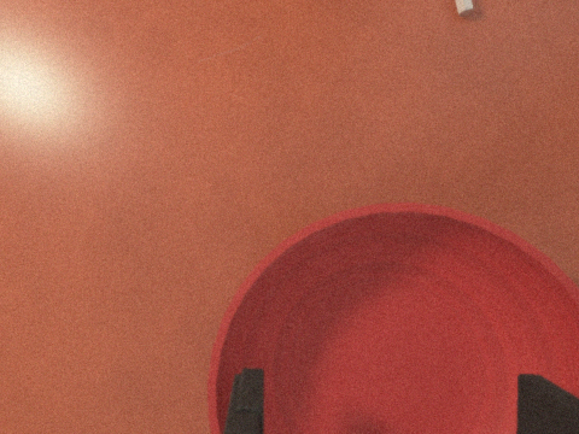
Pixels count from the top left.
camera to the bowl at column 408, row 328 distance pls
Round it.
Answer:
15 cm
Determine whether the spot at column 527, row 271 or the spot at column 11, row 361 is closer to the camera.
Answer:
the spot at column 527, row 271
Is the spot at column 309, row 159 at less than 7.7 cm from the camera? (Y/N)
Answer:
N
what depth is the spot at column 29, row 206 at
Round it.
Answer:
16 cm
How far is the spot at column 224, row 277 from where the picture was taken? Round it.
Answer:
16 cm
